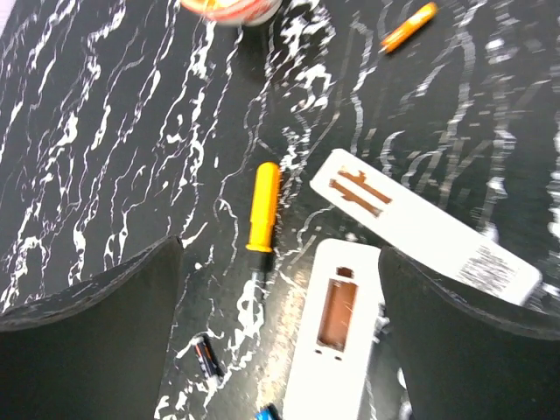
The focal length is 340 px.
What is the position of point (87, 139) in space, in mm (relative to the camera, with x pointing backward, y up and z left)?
(-392, 86, 227)

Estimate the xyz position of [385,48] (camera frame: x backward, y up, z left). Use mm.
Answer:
(-274, 133, -82)

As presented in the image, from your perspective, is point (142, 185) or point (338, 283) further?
point (142, 185)

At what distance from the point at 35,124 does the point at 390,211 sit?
458 mm

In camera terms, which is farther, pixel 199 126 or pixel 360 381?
pixel 199 126

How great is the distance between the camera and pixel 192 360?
0.28 metres

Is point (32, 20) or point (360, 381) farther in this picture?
point (32, 20)

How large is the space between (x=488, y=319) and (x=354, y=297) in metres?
0.16

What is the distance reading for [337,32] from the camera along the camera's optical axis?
0.971 feet

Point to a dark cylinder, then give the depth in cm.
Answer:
(206, 354), 27.5 cm

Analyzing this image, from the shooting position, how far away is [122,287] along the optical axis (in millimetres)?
91

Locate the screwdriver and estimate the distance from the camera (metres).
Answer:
(263, 206), 0.269 metres

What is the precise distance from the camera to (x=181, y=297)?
0.986ft

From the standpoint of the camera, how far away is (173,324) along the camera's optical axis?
0.979ft

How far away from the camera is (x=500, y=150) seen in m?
0.23

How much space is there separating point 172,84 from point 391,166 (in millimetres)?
244

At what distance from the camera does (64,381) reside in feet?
0.22

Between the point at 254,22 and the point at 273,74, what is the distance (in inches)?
2.40

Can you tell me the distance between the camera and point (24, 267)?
0.39 m

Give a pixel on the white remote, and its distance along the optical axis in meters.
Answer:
[324, 385], 0.224 meters
